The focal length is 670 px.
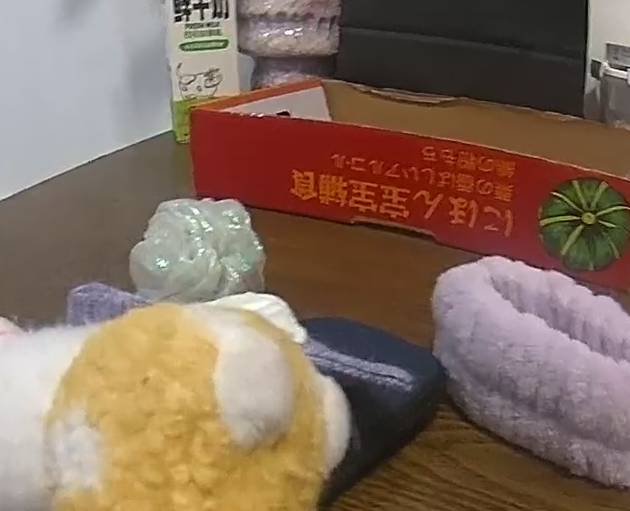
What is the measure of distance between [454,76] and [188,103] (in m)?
0.28

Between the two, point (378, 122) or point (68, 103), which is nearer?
point (378, 122)

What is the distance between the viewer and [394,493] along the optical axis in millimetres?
212

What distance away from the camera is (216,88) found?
2.273 ft

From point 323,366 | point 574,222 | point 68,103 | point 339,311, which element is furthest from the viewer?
point 68,103

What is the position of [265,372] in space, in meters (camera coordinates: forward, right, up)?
(0.112, -0.008, -0.020)

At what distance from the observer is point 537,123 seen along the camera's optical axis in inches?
22.99

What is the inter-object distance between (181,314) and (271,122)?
13.82 inches

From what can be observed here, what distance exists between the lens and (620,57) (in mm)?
612

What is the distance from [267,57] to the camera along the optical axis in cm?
70.2

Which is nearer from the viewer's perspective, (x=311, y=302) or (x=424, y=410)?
(x=424, y=410)

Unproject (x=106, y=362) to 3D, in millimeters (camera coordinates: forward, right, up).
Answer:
(114, -37, -19)

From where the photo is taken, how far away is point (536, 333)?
21.6 centimetres

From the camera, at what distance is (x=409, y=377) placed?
23.2 cm

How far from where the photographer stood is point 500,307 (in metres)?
0.23

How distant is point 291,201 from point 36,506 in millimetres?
353

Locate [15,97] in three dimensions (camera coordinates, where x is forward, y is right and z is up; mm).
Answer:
(970, -464, 270)

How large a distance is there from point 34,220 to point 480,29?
446mm

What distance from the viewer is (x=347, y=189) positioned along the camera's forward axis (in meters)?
0.45

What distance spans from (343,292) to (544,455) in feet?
0.52

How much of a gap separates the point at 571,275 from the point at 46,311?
310 millimetres

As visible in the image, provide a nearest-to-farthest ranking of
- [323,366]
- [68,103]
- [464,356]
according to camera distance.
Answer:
[323,366] < [464,356] < [68,103]

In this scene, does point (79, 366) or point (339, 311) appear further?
point (339, 311)
